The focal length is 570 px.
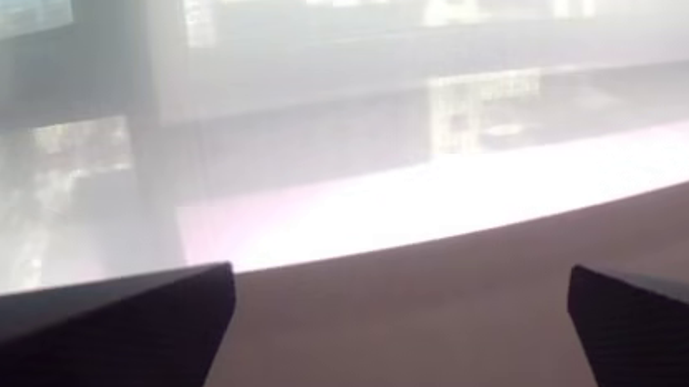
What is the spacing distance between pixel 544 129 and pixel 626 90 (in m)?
0.147

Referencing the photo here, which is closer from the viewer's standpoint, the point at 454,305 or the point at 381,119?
the point at 454,305

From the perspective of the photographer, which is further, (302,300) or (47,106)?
(47,106)

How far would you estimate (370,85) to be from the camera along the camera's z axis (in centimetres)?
65.7

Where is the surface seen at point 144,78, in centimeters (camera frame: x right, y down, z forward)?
(-22.5, -12.4, 60.4)

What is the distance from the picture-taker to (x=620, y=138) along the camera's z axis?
748mm

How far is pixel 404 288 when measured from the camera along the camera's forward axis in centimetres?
50.5

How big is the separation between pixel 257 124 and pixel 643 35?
1.772 ft

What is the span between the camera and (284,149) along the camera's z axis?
66.3 cm

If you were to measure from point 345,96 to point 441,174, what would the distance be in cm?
16.0

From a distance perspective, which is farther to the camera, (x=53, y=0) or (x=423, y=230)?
(x=423, y=230)

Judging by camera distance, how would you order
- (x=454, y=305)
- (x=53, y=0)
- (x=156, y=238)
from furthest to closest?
(x=156, y=238), (x=53, y=0), (x=454, y=305)

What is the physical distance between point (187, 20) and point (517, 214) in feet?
1.602

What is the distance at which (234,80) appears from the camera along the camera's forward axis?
0.625 meters

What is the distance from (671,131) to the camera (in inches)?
30.10

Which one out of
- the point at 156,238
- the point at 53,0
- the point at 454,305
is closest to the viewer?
the point at 454,305

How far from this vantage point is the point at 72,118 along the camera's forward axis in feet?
1.976

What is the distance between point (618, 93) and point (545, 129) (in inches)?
5.05

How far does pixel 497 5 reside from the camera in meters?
0.651

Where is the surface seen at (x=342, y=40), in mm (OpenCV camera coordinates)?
(-4, -173, 633)

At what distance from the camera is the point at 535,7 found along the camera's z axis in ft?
2.167

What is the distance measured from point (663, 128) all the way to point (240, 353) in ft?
2.237

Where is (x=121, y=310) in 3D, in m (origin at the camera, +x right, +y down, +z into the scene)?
(-0.031, 0.016, 0.074)
